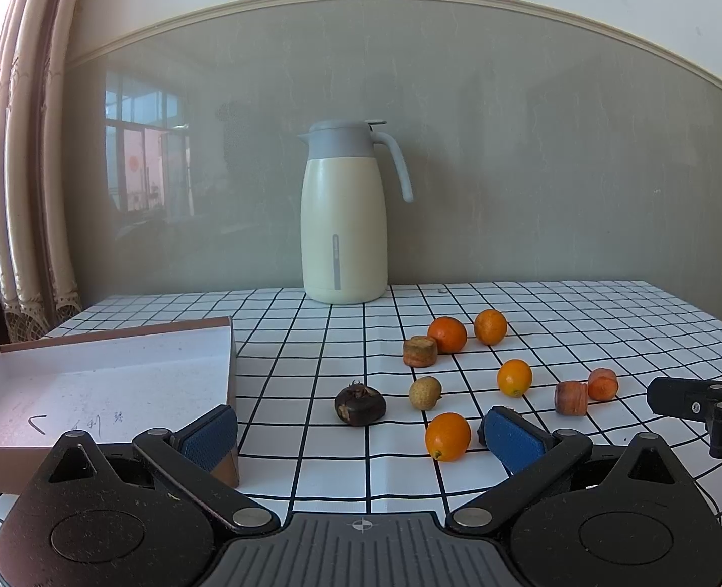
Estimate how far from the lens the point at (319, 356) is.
approximately 0.399 meters
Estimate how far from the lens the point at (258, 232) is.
approximately 0.652 meters
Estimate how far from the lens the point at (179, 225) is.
approximately 0.647 meters
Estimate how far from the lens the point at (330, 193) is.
approximately 0.518 meters
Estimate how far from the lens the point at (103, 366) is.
approximately 0.352 meters
